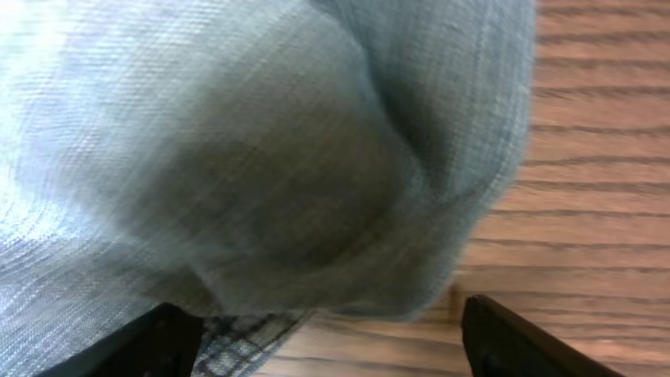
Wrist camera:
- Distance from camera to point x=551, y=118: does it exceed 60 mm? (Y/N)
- Y
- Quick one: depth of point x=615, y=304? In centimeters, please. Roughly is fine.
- 11 cm
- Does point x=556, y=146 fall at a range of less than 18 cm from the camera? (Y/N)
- Y
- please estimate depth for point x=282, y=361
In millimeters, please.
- 107 mm
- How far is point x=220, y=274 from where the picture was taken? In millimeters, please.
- 101 mm
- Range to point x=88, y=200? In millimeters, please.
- 97 mm
